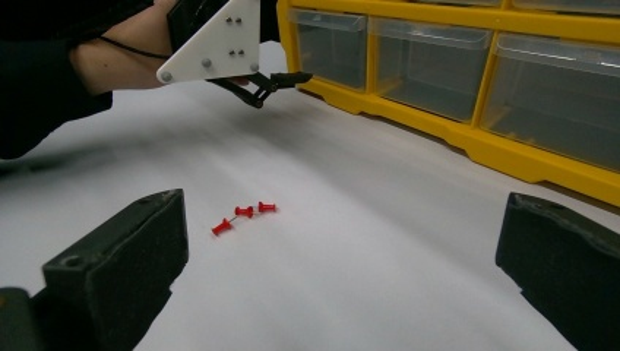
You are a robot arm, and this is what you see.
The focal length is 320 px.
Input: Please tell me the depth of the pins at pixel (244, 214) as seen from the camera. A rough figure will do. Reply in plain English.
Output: From where the picture was taken, the pins at pixel (244, 214) is about 10in away.
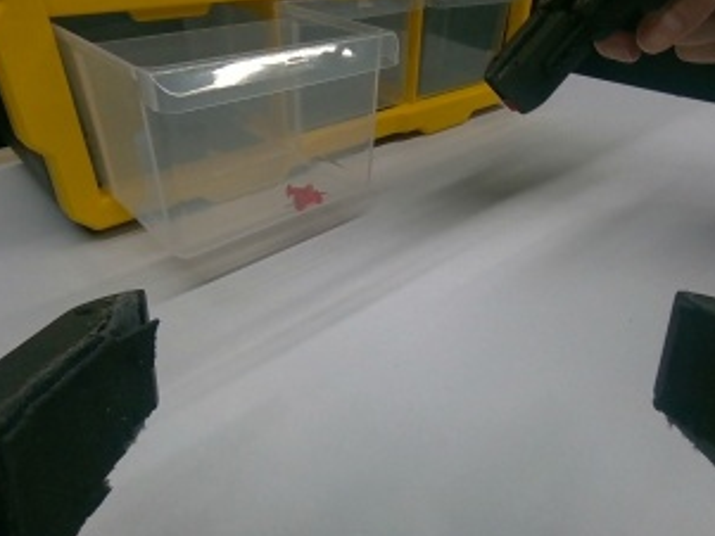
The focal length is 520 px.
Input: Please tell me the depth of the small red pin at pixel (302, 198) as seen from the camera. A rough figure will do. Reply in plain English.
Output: From where the picture was taken, the small red pin at pixel (302, 198) is about 10in away.
